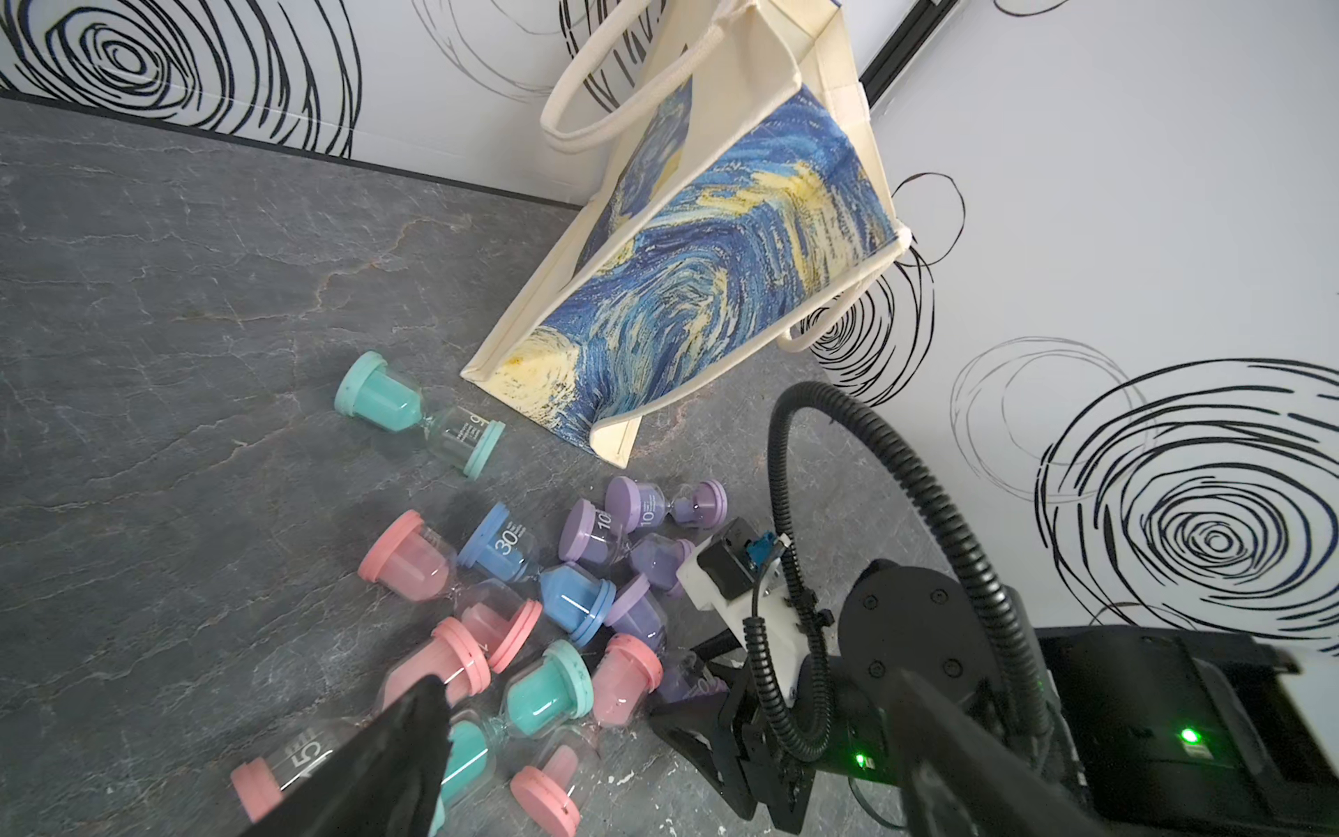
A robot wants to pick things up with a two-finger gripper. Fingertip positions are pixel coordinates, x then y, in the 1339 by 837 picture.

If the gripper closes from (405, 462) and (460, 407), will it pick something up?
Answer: Yes

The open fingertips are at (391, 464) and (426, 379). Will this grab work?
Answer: Yes

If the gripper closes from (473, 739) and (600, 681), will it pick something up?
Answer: Yes

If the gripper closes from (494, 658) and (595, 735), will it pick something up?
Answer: No

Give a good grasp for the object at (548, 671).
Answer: [[471, 746], [598, 666]]

